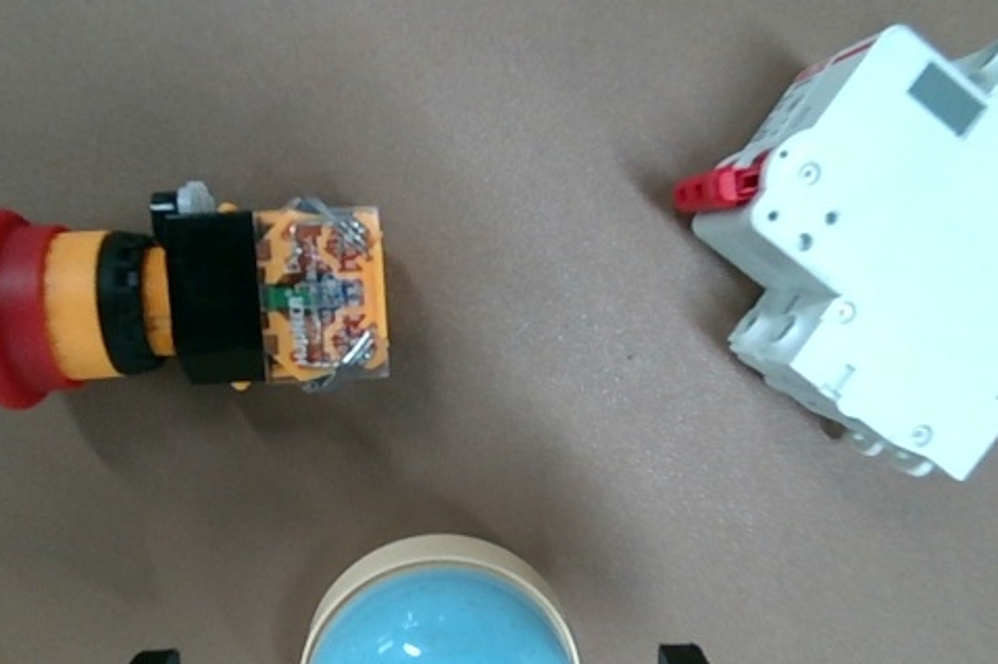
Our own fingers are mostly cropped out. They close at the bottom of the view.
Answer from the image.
Q1. lateral delta fingertips to the white circuit breaker at <924, 202>
No need to be exact. Write numbers in words.
A1. Nine centimetres to the right

Q2. How far back from the lens is the glossy blue dome at <434, 644>? No need to be exact. Write numbers in words.
A2. Sixteen centimetres

